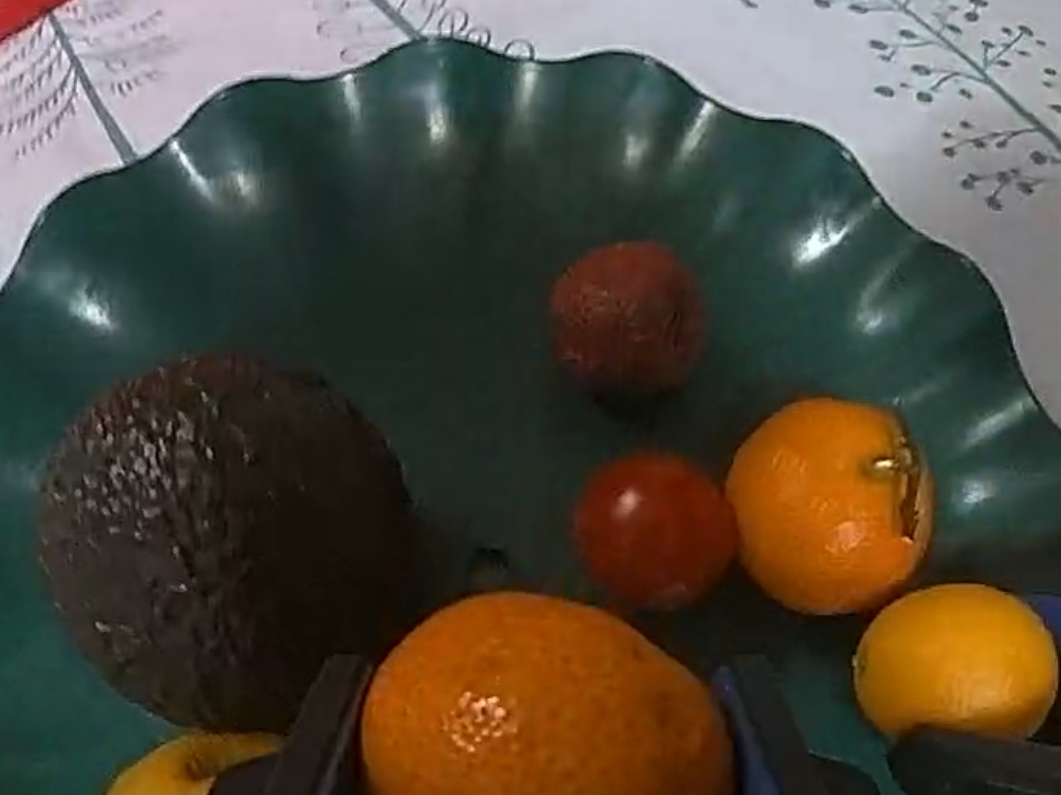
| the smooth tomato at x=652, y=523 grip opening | 1.1 inches |
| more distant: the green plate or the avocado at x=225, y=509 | the green plate |
